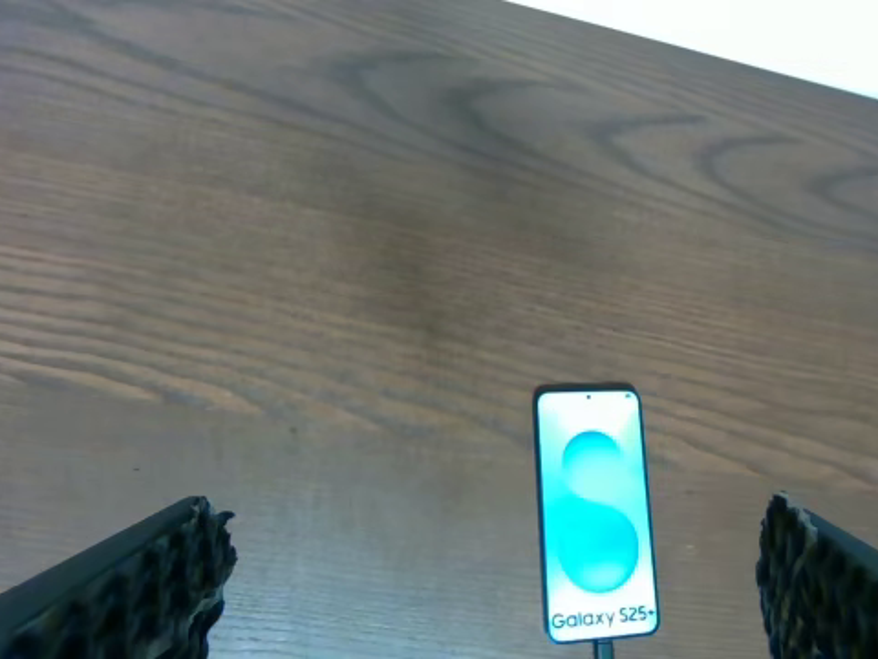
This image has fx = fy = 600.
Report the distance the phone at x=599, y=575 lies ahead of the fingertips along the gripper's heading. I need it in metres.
0.201 metres.

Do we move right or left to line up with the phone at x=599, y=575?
Right.

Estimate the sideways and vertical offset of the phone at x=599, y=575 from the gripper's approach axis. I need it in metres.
0.063 metres to the right / 0.236 metres down.

